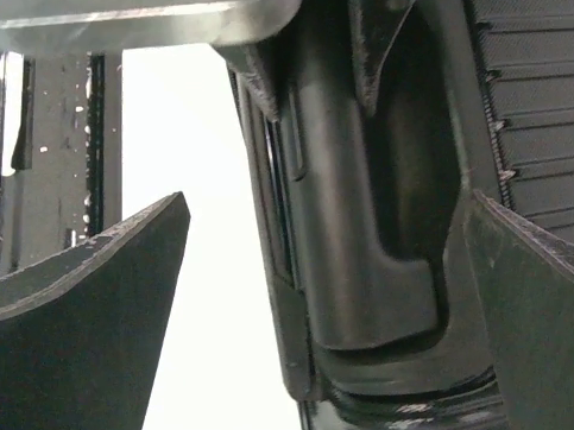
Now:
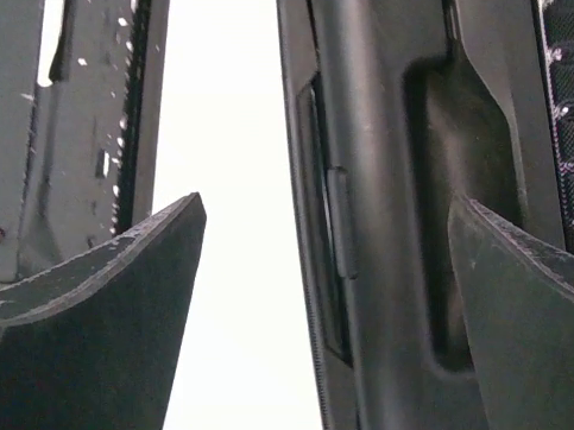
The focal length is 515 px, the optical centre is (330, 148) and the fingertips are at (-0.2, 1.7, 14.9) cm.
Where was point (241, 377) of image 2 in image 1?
out of view
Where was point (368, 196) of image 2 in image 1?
[326, 197]
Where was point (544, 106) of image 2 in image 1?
[481, 120]
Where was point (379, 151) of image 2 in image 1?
[336, 157]
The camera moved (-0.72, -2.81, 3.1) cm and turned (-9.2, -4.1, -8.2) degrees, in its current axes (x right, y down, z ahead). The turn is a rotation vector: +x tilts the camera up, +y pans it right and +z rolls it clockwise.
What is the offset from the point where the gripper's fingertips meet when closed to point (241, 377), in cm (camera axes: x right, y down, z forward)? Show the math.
In image 1: out of view, so can't triangulate
Depth ≈ 35.6 cm
Right of the camera = (x - centre x) × depth / focal length = (241 - 330) × 35.6 / 515 = -6.2 cm
Down from the camera = (y - centre y) × depth / focal length = (377 - 148) × 35.6 / 515 = 15.8 cm
From the fingertips = (right, down, depth) - fingertips = (-6.2, 15.8, 35.6) - (-0.2, 1.7, 14.9) = (-6.0, 14.1, 20.7) cm
Between the fingers? no
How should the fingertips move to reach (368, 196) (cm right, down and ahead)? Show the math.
In image 1: (326, 197)
Lens distortion: small
With the camera's turn undone = (326, 197) rotated by (9.2, 4.1, 8.2) degrees = (362, 116)
Disparity in y = 116 - 196 = -80 px
Pixels from centre = 116 - 148 = -32 px
Depth = (focal length × move down - pixels from centre × move ahead) / disparity = (515 × (-2.81) - (-32) × 3.1) / (-80) = (-1447.15 - (-99.2)) / (-80) = -1347.95 / (-80) = 16.8 cm
Right of the camera = (x - centre x) × depth / focal length = (368 - 330) × 16.8 / 515 = 1.2 cm
Down from the camera = (y - centre y) × depth / focal length = (196 - 148) × 16.8 / 515 = 1.6 cm
From the fingertips = (right, down, depth) - fingertips = (1.2, 1.6, 16.8) - (-0.2, 1.7, 14.9) = (1.4, -0.1, 1.9) cm
Between the fingers? maybe
